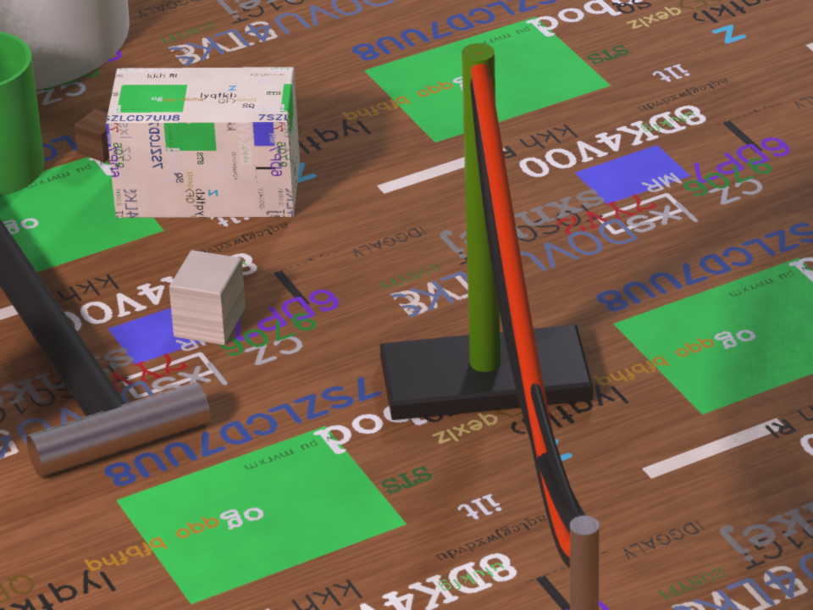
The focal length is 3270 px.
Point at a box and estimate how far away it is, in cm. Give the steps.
Location: (203, 142)
Endpoints: (108, 143), (298, 142)
Apparent size = √((298 - 108)² + (143 - 142)²) = 190 px
Actual size ≈ 12.8 cm
Depth = focal length · actual size / apparent size = 3270 · 12.8 / 190 = 220.3 cm
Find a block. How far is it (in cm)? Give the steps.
Location: (92, 135)
Endpoints: (90, 113), (93, 158)
Apparent size = √((93 - 90)² + (158 - 113)²) = 45 px
Actual size ≈ 3.1 cm
Depth = focal length · actual size / apparent size = 3270 · 3.1 / 45 = 225.3 cm
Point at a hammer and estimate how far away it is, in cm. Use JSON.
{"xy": [87, 382], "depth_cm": 201.1}
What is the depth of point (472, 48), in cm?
189.7
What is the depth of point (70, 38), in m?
2.312
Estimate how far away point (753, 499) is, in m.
1.940
